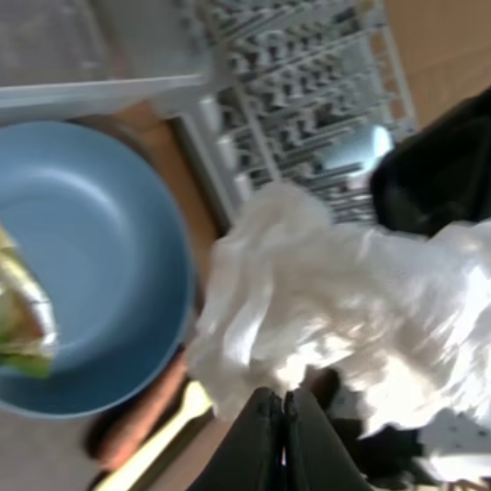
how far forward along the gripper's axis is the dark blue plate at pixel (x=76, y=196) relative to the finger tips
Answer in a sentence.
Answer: The along-axis distance from the fingertips to the dark blue plate at pixel (x=76, y=196) works out to 27.1 cm.
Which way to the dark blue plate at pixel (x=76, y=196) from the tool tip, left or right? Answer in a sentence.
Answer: To line up with the dark blue plate at pixel (x=76, y=196), the gripper must shift left.
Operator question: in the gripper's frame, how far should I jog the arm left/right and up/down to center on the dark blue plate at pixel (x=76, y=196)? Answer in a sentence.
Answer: The alignment correction needed for the dark blue plate at pixel (x=76, y=196) in the tool frame is 16.2 cm left and 4.6 cm down.
